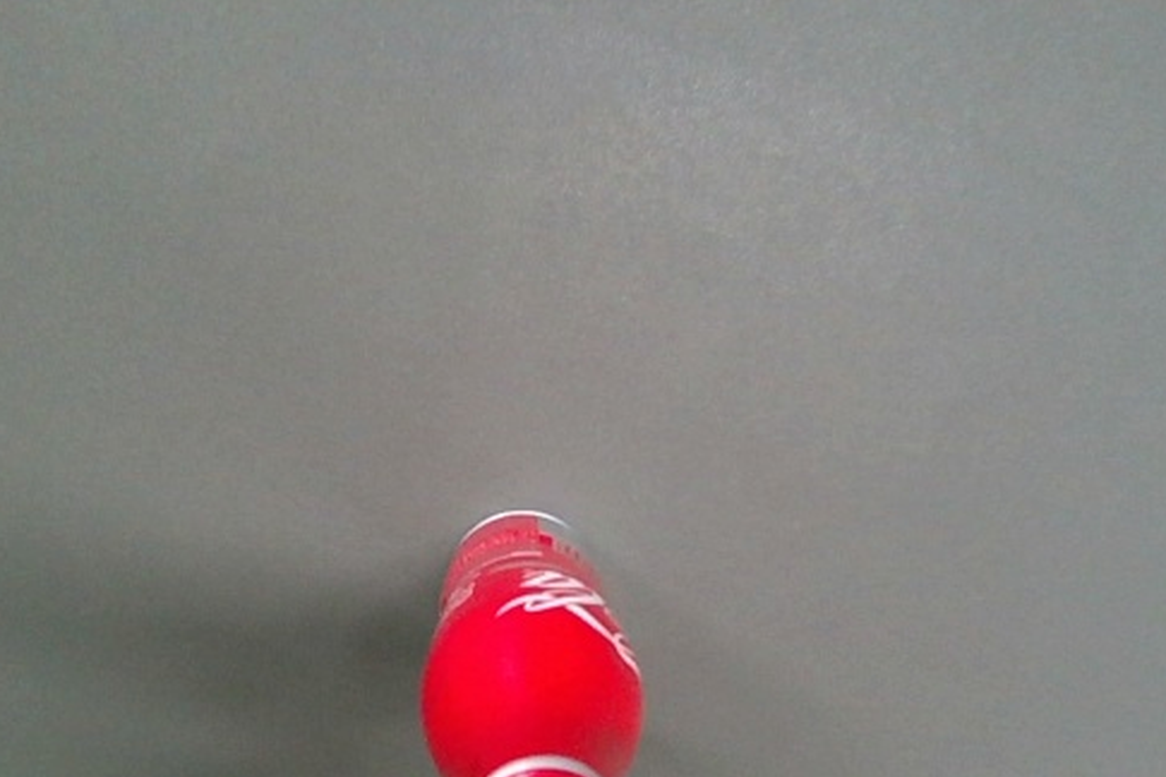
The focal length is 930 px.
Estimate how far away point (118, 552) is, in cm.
30.0
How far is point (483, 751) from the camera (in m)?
0.172
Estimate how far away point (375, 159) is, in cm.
28.1
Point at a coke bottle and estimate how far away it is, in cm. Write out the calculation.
Location: (533, 696)
Opposite edges: (428, 741), (636, 741)
Span in pixels = 636 - 428 = 208 px
True span ~ 4.3 cm
Depth = focal length * true span / span in pixels = 930 * 4.3 / 208 = 19.2 cm
